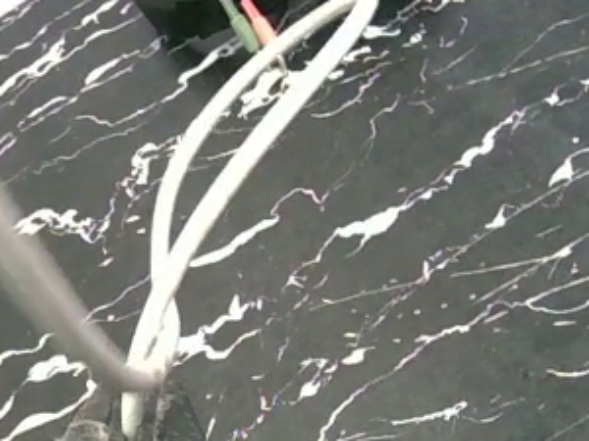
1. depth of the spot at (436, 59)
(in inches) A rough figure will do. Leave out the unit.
17
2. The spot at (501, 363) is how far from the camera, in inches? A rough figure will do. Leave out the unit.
13
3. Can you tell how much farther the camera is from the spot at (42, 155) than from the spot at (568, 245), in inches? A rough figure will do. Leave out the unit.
6
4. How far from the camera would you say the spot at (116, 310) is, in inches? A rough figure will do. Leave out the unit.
16
